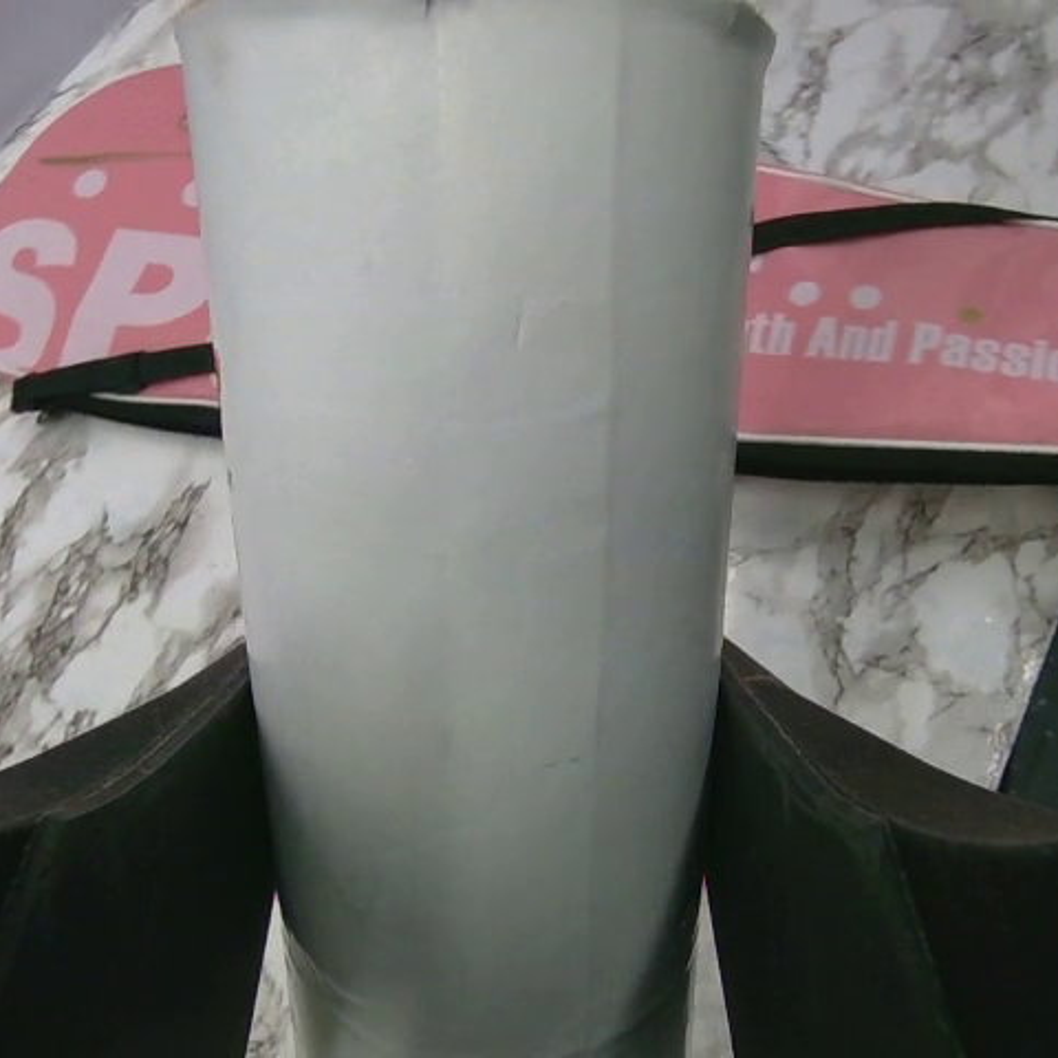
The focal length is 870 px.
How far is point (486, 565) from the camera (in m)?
0.082
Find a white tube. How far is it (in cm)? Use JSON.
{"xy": [474, 203], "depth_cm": 7.2}
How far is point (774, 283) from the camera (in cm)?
36.4
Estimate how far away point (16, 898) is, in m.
0.064
